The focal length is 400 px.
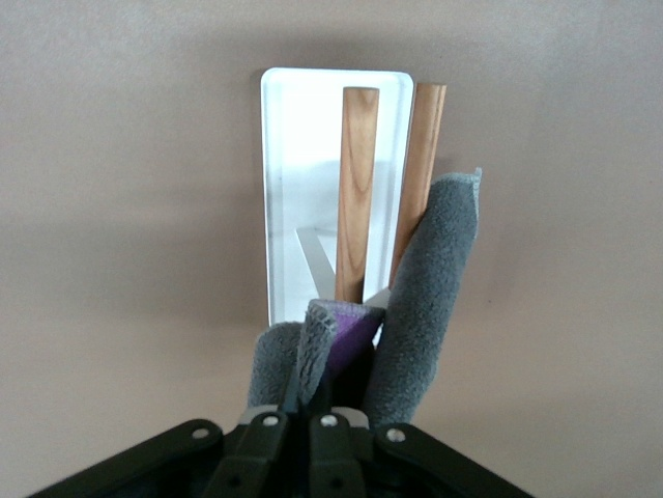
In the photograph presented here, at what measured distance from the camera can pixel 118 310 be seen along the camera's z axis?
0.327 m

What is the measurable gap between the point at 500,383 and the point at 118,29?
1.585ft

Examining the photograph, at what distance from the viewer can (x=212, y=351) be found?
0.363m

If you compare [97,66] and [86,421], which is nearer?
[97,66]

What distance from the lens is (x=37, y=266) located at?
0.297 m

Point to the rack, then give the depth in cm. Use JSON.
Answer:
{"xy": [300, 135], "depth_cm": 28.8}

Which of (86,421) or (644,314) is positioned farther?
(644,314)

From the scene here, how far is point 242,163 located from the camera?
11.53 inches

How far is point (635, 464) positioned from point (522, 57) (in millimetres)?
642

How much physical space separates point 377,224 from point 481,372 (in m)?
0.233

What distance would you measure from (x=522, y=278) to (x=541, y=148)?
128 mm

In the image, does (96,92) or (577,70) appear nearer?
(96,92)

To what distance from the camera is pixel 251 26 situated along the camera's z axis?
0.254 meters

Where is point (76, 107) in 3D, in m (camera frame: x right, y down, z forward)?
(-0.166, -0.094, 0.256)

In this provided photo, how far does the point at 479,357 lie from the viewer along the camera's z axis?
1.423 ft

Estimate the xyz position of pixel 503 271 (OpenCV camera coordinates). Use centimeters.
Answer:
(16.3, 1.7, 38.5)

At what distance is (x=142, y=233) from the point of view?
30.2cm

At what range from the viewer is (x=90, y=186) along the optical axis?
27.9 cm

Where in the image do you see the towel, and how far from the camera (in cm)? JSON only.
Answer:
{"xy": [430, 291], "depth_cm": 20.5}
